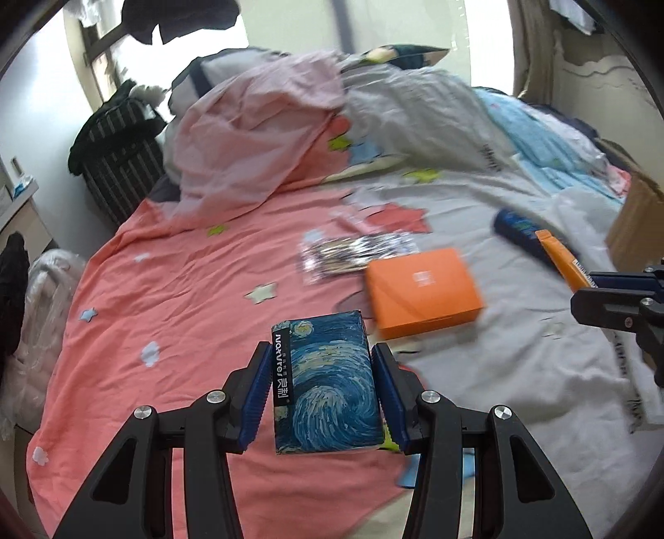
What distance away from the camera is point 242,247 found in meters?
0.32

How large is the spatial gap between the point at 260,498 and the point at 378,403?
14.6 cm

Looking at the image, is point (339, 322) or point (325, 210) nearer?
point (339, 322)

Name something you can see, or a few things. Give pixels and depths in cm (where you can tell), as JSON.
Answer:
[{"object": "orange box", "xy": [423, 286], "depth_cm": 21.5}, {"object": "plastic bag", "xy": [45, 298]}, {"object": "striped black bag", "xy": [120, 153], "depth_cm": 50.9}, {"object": "tube", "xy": [560, 257]}]

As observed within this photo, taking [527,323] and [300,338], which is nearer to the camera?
[300,338]

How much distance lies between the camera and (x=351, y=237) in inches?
11.83

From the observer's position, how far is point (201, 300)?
0.909 ft

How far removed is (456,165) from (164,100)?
0.90 metres

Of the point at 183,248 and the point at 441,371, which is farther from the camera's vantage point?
the point at 183,248

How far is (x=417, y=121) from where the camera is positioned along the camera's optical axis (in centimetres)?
36.1

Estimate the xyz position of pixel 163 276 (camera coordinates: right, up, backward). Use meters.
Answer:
(-0.231, 0.011, -0.321)

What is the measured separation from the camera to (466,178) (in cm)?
35.8

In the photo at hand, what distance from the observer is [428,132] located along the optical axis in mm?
362

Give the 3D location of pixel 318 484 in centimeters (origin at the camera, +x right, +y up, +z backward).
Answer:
(-0.3, -14.8, -14.7)

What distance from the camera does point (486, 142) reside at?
36.6cm

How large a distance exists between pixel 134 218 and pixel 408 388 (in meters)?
0.56

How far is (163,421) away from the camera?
6.4cm

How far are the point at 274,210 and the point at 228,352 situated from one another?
22.3cm
